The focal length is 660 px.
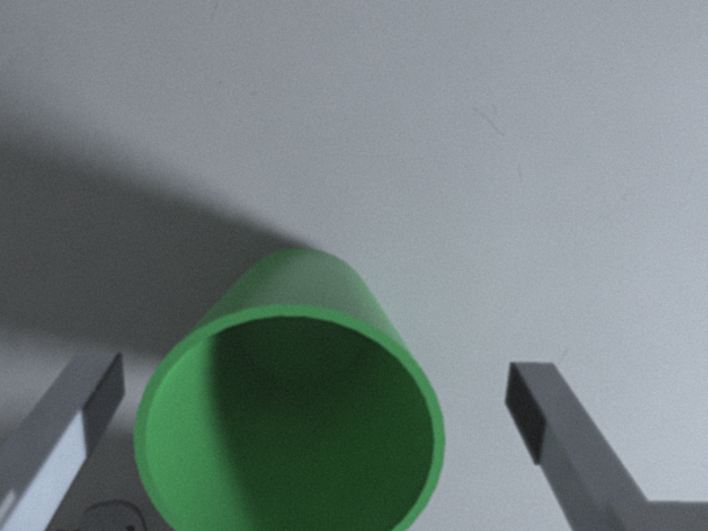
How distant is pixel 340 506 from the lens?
202mm

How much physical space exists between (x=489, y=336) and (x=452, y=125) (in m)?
0.086

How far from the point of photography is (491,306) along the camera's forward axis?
26.3cm

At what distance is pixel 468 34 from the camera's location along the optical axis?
0.232 metres

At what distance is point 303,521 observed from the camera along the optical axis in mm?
200

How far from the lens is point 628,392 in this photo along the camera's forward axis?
0.910 feet

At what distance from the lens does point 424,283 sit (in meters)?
0.259

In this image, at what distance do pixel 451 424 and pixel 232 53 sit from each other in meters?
0.171

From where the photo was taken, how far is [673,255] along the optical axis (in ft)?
0.852

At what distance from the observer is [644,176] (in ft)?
0.819

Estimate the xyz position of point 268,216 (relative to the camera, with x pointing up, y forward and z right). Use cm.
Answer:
(1.8, 24.8, -3.2)

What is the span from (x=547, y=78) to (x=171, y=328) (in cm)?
17.0

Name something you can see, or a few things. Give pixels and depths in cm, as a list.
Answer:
- cup (291,422): 24.1 cm

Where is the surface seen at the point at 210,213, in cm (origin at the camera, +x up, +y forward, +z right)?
(2.0, 24.7, -5.4)

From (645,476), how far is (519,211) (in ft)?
0.442
